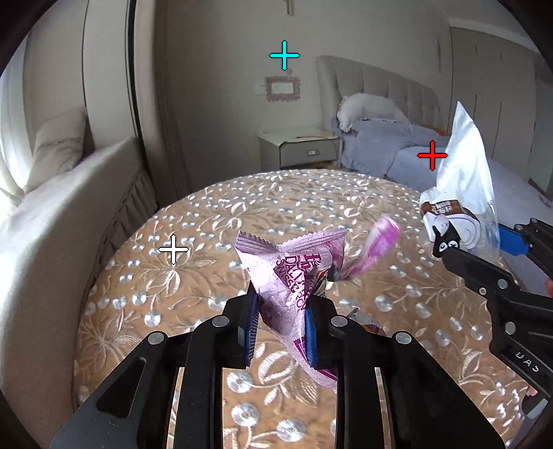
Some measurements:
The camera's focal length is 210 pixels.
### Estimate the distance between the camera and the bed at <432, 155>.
88.5 centimetres.

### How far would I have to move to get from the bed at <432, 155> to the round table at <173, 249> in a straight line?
124.4 centimetres.

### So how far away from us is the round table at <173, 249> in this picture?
31.1 centimetres.

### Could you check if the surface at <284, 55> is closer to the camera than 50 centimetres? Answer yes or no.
No.

